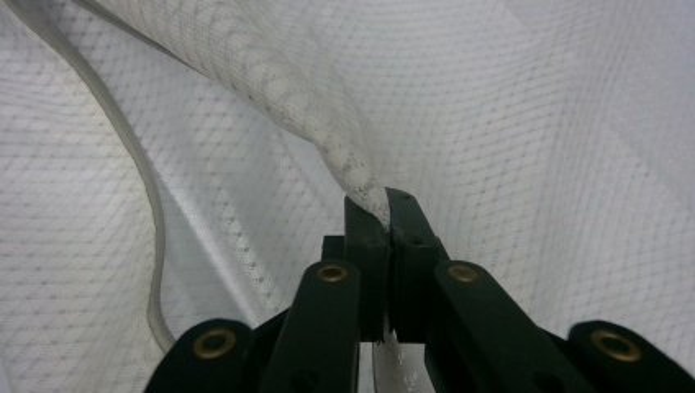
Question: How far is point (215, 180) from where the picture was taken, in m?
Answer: Roughly 0.160 m from the viewpoint.

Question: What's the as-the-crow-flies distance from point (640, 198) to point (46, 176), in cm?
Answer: Roughly 28.3 cm in a straight line.

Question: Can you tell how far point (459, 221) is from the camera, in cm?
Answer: Depth: 17.0 cm.

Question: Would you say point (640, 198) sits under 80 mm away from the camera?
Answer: No

